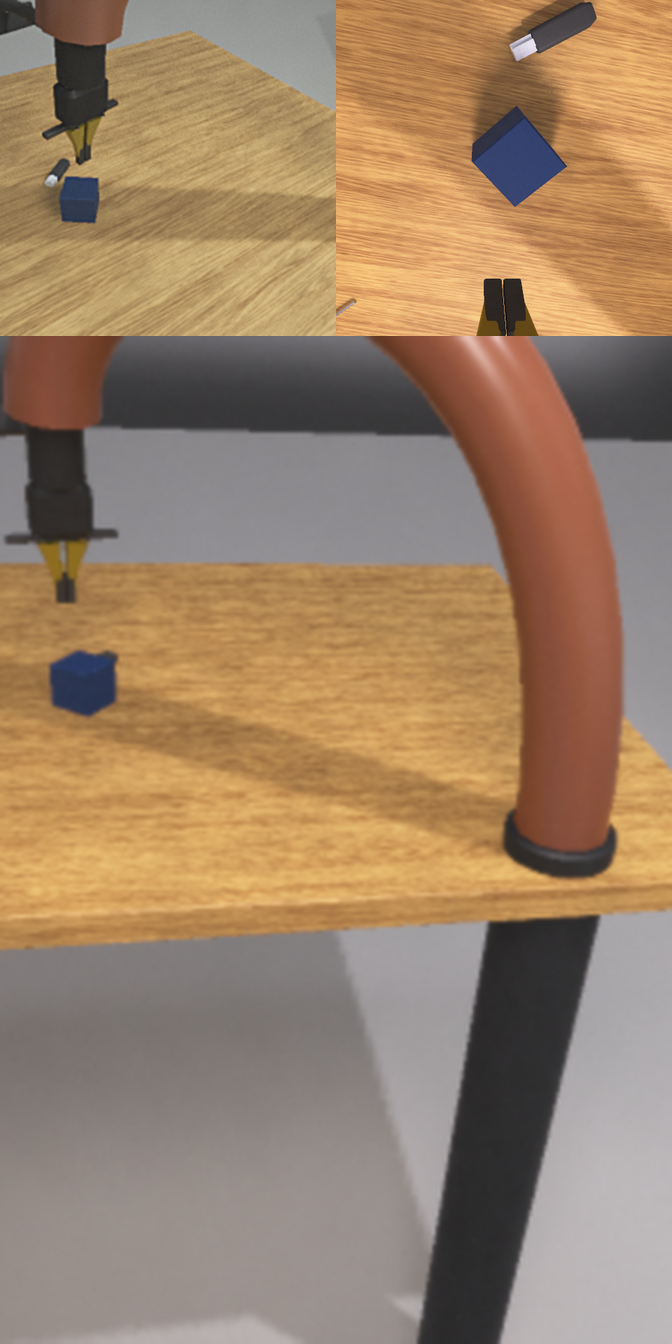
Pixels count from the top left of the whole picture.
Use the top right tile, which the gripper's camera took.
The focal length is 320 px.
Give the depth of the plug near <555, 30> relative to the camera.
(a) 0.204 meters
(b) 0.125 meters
a

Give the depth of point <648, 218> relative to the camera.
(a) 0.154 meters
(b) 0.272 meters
b

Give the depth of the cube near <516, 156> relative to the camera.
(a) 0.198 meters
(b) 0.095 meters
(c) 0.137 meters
a

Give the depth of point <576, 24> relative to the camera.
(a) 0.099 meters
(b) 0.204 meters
b

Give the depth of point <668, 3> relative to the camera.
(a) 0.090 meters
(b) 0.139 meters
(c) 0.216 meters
c

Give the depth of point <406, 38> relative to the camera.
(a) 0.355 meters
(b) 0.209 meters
b

